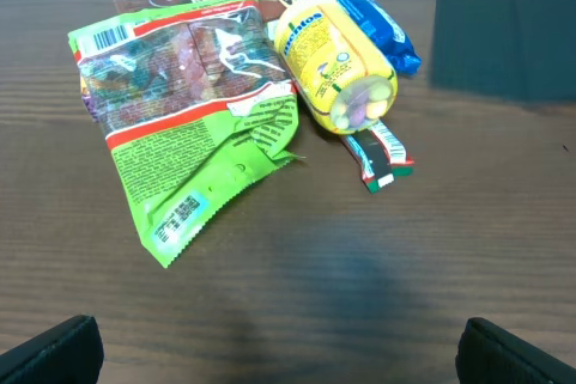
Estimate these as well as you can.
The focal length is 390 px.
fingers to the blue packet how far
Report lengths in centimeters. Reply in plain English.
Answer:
Around 29.5 centimetres to the blue packet.
